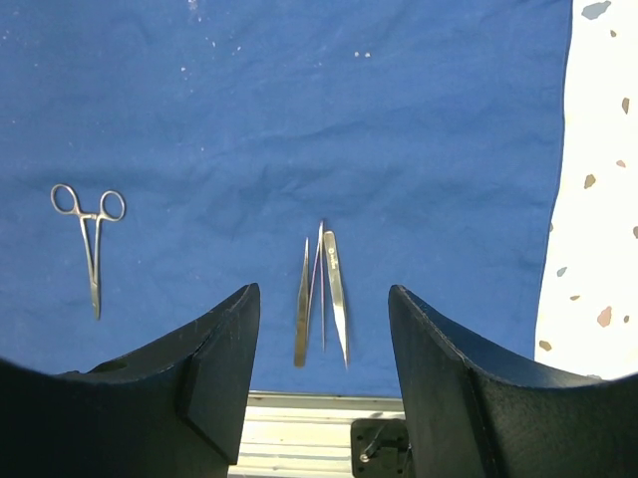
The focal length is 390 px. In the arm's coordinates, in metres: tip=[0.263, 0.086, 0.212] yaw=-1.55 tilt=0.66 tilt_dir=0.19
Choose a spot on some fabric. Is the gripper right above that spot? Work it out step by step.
Fabric: pixel (400, 121)
Spot straight below the gripper: (354, 215)
Error right in the picture ≈ 0.036 m
Error up in the picture ≈ 0.077 m
Picture right, in the arm's axes = (cos(yaw), sin(yaw)) = (cos(-1.55), sin(-1.55)) = (0.021, -1.000)
Picture up, in the arm's axes = (-sin(yaw), cos(yaw)) = (1.000, 0.021)
Move = error right × picture right + error up × picture up = 0.036 × (0.021, -1.000) + 0.077 × (1.000, 0.021) = (0.078, -0.034) m
Goal = tip + move = (0.263, 0.086) + (0.078, -0.034) = (0.341, 0.052) m
Distance to move = √(0.078² + (-0.034)²) = 0.085 m
Lined up (within 0.02 m)? 0.085 ≥ 0.02, so no
